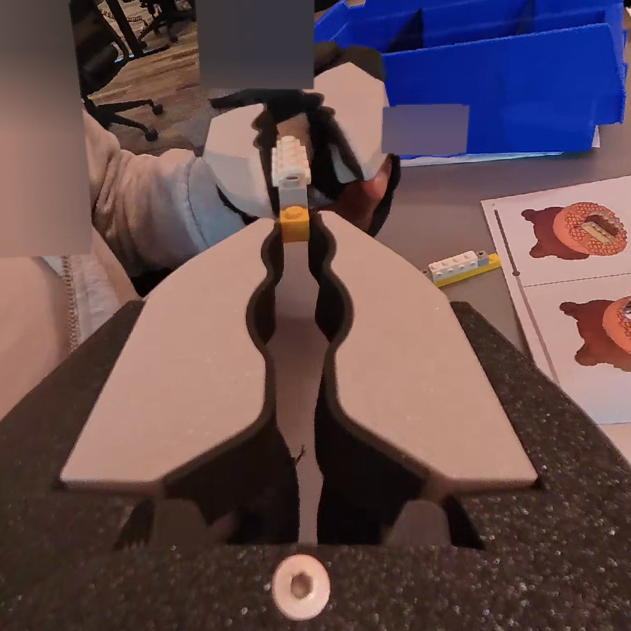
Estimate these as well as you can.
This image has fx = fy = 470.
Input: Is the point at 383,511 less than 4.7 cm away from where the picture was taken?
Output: nope
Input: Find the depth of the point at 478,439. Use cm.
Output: It's roughly 7.2 cm from the lens.
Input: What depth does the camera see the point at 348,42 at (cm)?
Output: Looks like 54.8 cm.
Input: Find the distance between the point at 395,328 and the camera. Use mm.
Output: The depth is 89 mm.
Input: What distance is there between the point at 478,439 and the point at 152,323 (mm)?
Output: Somewhere around 59 mm.
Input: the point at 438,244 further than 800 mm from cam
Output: nope
